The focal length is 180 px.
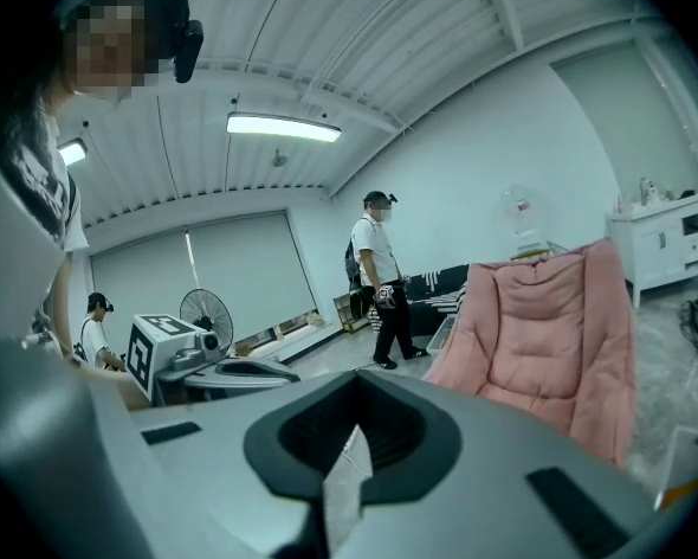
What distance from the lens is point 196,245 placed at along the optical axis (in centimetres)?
220.0

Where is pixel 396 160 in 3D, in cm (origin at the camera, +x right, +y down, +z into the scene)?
(69.0, -175.5, 227.5)

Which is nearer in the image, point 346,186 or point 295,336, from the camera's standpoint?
point 295,336

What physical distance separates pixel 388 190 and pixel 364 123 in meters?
1.015

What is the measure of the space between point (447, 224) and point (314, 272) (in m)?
2.222

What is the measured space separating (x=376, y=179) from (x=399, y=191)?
1.606 feet

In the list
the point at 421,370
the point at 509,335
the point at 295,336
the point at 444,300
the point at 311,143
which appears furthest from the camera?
the point at 295,336

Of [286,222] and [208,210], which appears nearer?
[208,210]

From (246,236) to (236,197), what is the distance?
650 mm

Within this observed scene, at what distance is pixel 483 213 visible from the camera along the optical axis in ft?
5.403

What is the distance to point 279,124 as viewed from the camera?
1255 millimetres

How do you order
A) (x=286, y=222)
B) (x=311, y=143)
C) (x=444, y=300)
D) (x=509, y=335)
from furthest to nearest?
(x=286, y=222) > (x=311, y=143) > (x=444, y=300) > (x=509, y=335)

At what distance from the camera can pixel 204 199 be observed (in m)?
2.125

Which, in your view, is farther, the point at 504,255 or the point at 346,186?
the point at 346,186

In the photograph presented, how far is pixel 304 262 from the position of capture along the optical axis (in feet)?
10.063

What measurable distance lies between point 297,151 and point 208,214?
5.232 ft

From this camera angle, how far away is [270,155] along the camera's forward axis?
6.600 feet

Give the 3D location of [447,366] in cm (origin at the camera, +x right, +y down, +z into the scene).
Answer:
(35.2, 31.3, 54.6)

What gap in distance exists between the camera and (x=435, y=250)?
222.4 centimetres

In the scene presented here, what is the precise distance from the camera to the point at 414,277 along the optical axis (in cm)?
253.8

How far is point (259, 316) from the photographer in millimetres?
2605

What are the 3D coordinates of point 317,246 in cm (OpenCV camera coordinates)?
(-57.2, -59.3, 318.7)

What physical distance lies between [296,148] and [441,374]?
9.238 ft
